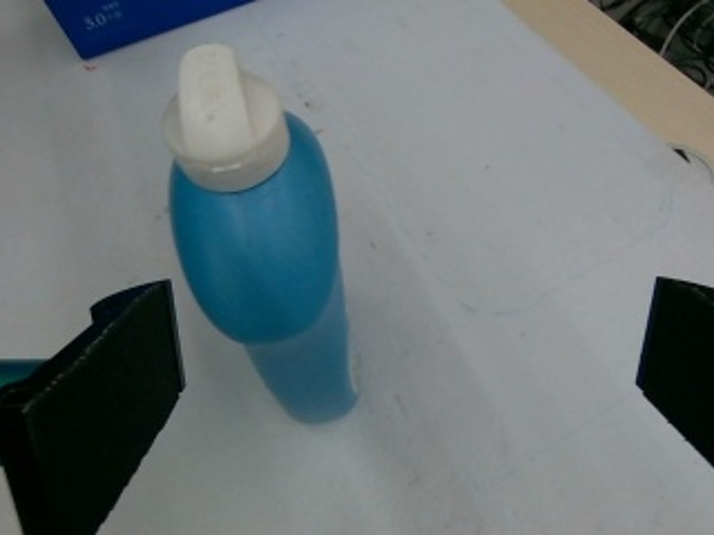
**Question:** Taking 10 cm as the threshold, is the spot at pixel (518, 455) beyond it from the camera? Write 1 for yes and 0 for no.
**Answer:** 1

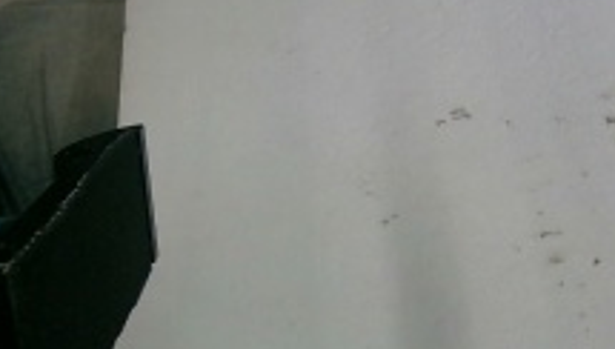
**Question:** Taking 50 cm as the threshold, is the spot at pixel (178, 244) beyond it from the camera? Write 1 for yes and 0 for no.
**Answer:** 0

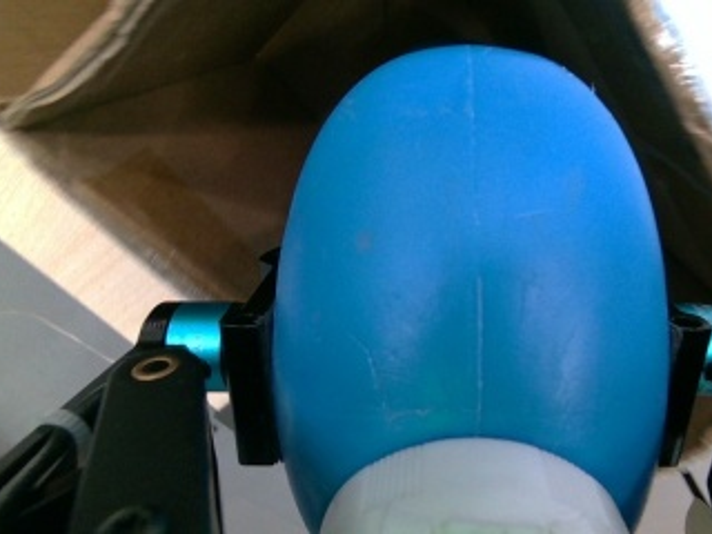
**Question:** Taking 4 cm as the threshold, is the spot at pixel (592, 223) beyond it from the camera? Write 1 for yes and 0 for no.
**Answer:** 1

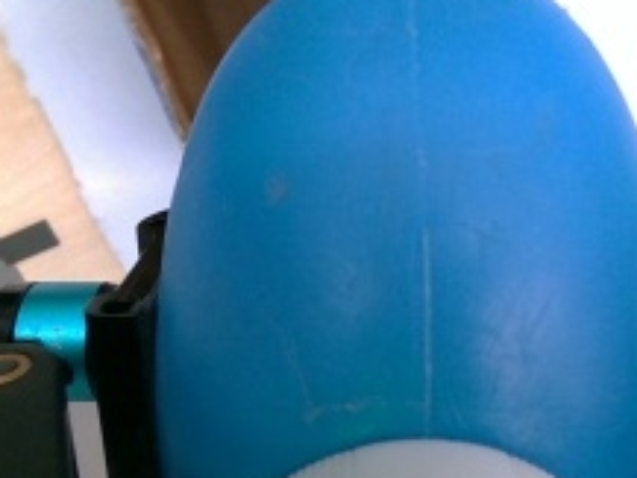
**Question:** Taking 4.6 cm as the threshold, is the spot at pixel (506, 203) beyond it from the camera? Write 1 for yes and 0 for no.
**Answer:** 1

